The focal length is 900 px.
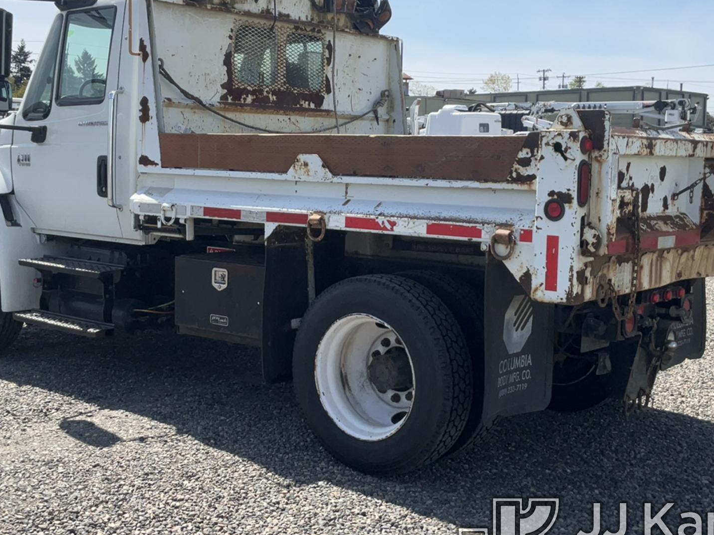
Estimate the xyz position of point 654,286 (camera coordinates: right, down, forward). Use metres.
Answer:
(1.40, 0.09, 4.28)

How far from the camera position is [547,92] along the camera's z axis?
41429mm

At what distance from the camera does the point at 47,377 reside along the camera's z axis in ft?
20.9

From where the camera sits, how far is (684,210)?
444 cm

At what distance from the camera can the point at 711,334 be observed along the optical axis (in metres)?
8.10

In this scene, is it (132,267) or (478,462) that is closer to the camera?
(478,462)

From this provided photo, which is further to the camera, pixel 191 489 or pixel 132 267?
pixel 132 267

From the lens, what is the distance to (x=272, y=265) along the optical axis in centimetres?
503

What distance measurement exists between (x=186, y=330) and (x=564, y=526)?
2.69 meters

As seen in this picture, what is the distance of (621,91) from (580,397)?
3613 cm

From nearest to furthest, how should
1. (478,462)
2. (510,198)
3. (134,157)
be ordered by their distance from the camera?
1. (510,198)
2. (478,462)
3. (134,157)

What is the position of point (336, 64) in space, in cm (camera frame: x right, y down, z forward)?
(-16, -155, 681)

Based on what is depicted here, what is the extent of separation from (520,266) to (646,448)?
6.09 feet

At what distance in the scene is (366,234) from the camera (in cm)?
498

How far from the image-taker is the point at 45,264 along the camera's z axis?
634 cm

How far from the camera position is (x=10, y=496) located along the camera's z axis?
4173mm

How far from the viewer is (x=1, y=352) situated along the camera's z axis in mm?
6917

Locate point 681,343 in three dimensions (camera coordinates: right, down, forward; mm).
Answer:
(1788, 419, 5037)

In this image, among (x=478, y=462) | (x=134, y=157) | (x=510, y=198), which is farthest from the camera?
(x=134, y=157)

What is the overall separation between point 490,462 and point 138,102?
3109mm

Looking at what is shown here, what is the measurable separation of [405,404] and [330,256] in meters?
0.99

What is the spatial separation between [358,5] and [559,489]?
4049 millimetres

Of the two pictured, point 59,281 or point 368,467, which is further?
point 59,281
